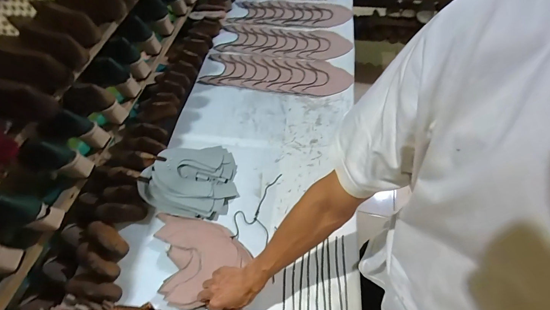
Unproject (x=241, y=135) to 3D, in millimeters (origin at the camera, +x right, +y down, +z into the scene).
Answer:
(-108, -63, 851)

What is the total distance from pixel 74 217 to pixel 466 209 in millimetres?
951

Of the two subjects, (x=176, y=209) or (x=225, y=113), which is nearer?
(x=176, y=209)

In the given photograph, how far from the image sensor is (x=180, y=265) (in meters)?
0.65

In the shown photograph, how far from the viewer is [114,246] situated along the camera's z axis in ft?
2.16

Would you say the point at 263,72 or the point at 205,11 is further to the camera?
the point at 205,11

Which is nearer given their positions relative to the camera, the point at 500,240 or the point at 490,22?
the point at 490,22

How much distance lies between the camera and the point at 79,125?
0.67 metres

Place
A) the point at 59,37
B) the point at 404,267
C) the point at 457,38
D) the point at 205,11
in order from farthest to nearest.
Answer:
the point at 205,11, the point at 59,37, the point at 404,267, the point at 457,38

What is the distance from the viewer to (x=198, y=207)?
27.19 inches

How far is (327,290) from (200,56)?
895 millimetres

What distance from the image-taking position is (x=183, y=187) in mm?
706

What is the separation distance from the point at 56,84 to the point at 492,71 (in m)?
0.73

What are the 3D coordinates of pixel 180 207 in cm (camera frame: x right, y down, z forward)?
(-24.3, 13.6, 68.7)

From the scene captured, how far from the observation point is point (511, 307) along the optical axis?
0.753 feet

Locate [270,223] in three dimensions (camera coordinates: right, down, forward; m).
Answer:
(-0.012, 0.179, 0.700)

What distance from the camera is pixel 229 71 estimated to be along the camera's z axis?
1.01 metres

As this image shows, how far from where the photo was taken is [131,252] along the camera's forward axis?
2.215 feet

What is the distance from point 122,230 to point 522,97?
0.81 meters

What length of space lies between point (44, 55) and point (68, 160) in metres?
0.24

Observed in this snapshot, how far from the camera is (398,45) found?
79.09 inches

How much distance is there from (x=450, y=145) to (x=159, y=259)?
0.67 metres

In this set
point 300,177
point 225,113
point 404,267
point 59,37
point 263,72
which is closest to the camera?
point 404,267
